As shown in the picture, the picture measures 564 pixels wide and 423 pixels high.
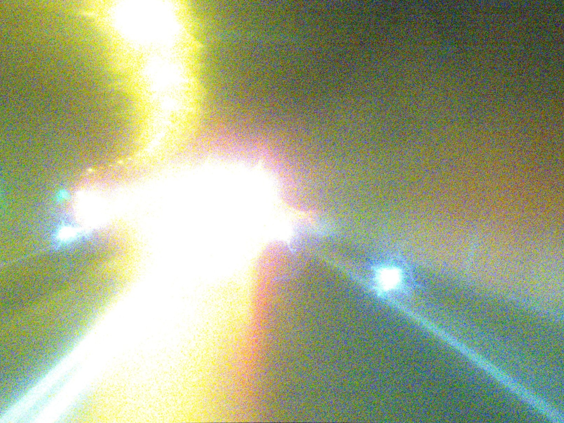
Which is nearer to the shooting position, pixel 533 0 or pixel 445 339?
pixel 445 339

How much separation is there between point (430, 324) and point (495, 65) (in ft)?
17.2

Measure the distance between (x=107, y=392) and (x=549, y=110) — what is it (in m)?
7.83

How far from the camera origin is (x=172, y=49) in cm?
2980

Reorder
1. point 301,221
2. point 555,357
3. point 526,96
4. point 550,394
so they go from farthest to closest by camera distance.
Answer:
point 301,221
point 526,96
point 555,357
point 550,394

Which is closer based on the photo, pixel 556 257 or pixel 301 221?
pixel 556 257

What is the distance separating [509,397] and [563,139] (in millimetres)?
5834

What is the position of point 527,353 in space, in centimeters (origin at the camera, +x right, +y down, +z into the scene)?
(214, 122, 1051)

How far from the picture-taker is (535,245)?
1551 centimetres

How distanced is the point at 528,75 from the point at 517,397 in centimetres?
698

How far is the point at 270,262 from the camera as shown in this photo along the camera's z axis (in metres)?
30.4

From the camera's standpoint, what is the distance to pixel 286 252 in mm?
30373

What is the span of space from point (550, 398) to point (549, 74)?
23.0 ft

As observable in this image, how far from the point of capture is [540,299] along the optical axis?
1484cm

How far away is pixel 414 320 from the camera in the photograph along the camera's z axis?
581 inches

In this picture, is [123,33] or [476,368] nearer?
[476,368]

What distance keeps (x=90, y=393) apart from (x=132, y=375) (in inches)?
30.0

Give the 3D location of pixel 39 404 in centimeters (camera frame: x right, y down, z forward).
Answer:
(-173, 137, 861)

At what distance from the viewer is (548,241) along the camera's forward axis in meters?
14.8

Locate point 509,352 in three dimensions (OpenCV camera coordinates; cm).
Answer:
(203, 125, 1078)

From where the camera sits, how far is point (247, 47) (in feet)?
93.6

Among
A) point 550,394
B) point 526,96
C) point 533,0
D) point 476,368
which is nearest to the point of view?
point 550,394

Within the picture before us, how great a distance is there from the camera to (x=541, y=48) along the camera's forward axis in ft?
48.3
